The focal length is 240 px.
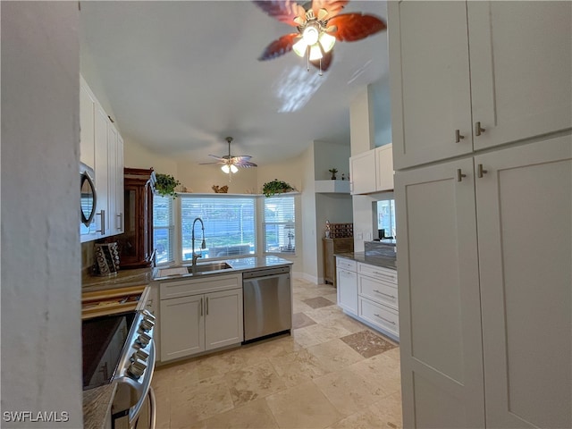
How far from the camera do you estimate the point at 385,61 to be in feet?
9.80

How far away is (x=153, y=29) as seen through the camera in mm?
2166

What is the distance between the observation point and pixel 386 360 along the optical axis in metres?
2.40

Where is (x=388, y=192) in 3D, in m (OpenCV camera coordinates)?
(1.49, -0.32, 3.46)

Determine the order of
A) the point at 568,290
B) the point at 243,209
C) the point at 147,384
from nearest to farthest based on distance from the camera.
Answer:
1. the point at 568,290
2. the point at 147,384
3. the point at 243,209

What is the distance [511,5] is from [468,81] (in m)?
0.22

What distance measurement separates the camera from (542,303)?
72 centimetres

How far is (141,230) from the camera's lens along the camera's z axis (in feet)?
9.04

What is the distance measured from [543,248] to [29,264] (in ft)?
3.87

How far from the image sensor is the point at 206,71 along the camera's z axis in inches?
110

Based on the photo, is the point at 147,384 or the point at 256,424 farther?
the point at 256,424

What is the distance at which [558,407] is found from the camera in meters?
0.69

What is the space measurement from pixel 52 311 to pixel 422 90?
1.33 metres

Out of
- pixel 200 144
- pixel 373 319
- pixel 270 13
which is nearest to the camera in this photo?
pixel 270 13

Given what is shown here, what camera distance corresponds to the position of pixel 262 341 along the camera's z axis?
2.79 metres

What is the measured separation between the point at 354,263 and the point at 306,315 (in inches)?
43.4

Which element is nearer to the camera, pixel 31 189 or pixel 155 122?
pixel 31 189

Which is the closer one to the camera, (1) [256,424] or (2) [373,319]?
(1) [256,424]

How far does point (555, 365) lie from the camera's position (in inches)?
27.5

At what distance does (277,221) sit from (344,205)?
1.74 m

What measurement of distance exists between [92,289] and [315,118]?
12.9ft

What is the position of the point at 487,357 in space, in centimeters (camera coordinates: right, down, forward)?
(71, 50, 84)

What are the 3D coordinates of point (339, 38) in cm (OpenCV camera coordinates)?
(56, -184, 249)
